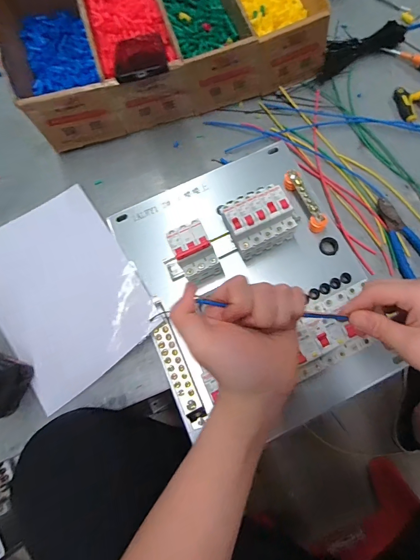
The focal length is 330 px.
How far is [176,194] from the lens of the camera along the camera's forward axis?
0.559m

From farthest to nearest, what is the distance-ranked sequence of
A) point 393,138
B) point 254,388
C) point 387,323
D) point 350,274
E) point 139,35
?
point 139,35 → point 393,138 → point 350,274 → point 387,323 → point 254,388

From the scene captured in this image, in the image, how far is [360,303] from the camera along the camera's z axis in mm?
318

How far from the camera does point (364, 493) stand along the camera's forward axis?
0.777m

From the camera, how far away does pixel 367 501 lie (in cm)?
77.1

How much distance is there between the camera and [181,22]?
0.616m

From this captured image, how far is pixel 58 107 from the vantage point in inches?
21.07

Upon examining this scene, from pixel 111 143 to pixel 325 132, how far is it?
0.392 meters

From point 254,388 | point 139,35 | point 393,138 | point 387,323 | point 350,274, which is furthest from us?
point 139,35

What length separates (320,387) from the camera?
45.5cm

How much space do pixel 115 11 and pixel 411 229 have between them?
0.646 metres

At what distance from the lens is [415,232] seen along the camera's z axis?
493 mm

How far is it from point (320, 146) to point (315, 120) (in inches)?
2.28

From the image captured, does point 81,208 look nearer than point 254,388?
No

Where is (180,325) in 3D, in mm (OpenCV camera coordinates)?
(-22, 36, 278)

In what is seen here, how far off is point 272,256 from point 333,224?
0.362 feet

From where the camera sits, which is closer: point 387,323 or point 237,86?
point 387,323

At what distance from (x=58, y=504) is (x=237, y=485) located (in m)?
0.240

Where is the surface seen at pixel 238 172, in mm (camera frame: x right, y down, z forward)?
(51, -184, 554)

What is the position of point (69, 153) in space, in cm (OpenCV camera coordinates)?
(-24.8, -23.0, 62.4)

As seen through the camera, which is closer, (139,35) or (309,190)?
(309,190)

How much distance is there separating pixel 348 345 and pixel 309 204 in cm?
21.1

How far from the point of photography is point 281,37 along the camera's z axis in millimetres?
515
